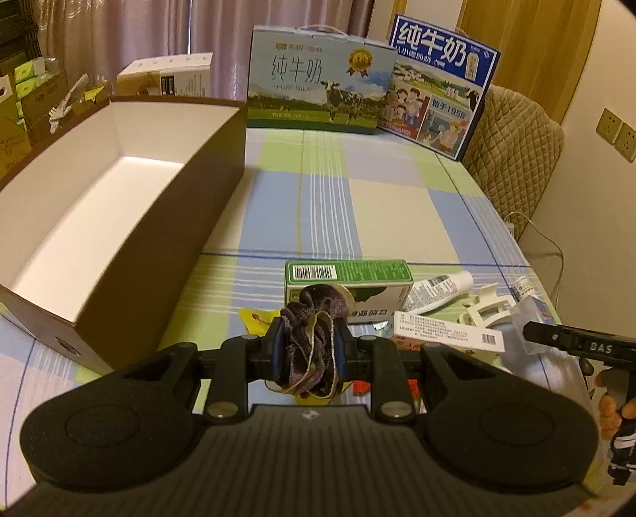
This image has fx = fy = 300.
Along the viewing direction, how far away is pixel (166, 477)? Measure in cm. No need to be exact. 4cm.
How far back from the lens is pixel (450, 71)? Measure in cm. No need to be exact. 45cm.
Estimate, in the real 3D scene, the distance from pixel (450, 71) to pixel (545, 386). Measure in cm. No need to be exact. 55cm.
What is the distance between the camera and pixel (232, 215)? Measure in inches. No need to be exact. 14in.
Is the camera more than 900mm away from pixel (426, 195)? No.
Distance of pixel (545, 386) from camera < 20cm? No.
